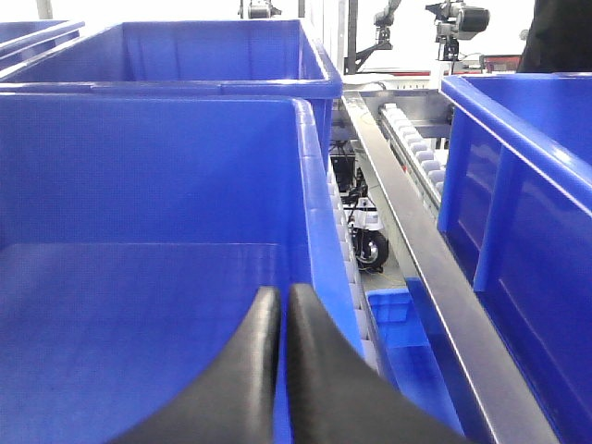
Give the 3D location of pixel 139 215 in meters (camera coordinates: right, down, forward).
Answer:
(-0.149, 0.014, 0.467)

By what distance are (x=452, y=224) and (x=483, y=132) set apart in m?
0.123

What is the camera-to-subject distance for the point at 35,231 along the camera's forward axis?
474 millimetres

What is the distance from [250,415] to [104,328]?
0.356 m

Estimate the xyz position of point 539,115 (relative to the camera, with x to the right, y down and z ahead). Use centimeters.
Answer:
(26.0, -8.8, 46.8)

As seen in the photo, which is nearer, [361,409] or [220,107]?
[361,409]

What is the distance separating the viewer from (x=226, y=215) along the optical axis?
1.540ft

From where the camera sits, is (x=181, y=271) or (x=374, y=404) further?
(x=181, y=271)

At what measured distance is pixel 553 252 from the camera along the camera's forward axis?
12.16 inches

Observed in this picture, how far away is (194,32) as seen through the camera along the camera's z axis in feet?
2.667

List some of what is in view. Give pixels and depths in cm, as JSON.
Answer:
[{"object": "bin wall", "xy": [310, 194], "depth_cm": 26.4}]

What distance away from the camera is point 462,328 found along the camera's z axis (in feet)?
1.087

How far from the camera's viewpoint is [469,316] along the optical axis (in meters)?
0.341

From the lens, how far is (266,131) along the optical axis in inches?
16.79

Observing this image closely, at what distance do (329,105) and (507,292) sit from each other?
0.232 meters

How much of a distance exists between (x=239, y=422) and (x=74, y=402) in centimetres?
30.9

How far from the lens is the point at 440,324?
0.340m

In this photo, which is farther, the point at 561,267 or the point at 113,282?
the point at 113,282
